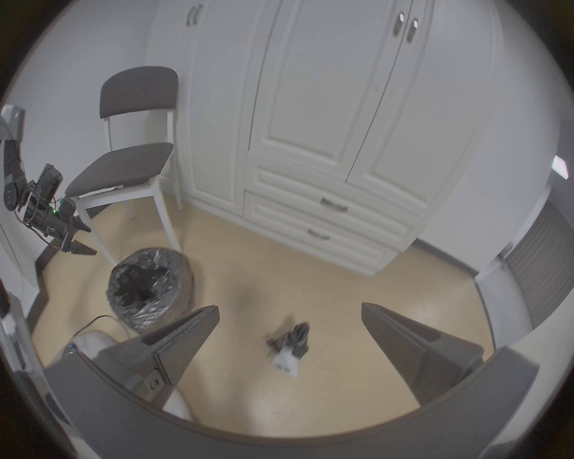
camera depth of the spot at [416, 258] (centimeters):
105.5
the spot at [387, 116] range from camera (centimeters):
36.3
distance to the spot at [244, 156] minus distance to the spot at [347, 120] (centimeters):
18.5
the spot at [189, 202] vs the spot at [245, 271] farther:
spot at [189, 202]
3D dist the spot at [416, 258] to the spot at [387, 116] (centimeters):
119.8
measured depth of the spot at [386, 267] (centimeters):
90.5
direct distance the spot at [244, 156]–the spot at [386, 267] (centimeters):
104.8
